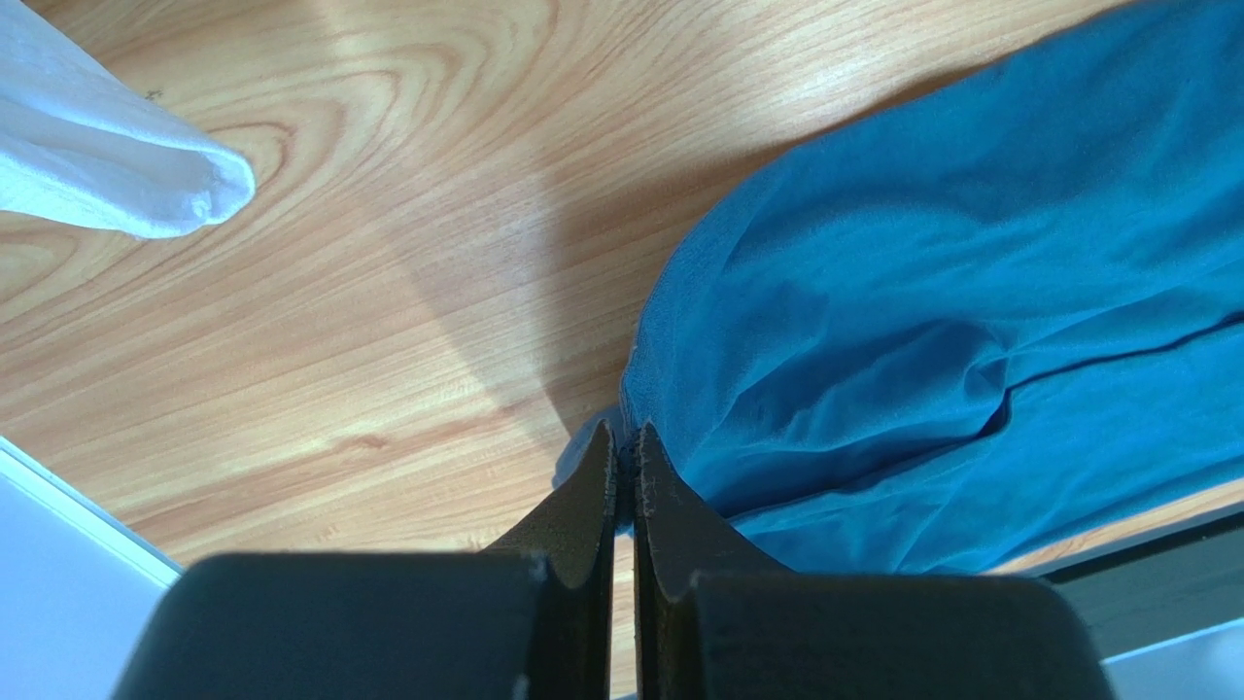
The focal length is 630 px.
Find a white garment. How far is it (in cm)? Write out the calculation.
Location: (110, 166)
Edge pixels: (43, 217), (131, 92)
Size in the image = sqrt((131 - 43)**2 + (217 - 92)**2) = 153 px
Real size ~ 2.5 cm
Depth = focal length * real size / size in the image = 630 * 2.5 / 153 = 10.3 cm
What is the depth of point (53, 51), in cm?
9.6
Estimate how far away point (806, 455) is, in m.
0.269
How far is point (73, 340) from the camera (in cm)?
21.1
